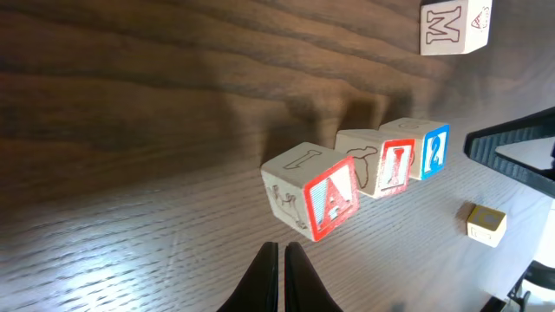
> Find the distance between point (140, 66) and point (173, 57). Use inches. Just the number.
0.5
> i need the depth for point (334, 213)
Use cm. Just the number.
12.1
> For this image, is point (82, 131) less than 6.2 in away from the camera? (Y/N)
Y
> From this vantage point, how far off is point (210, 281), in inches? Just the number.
5.1
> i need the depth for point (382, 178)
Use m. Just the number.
0.138
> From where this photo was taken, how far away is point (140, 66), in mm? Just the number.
91
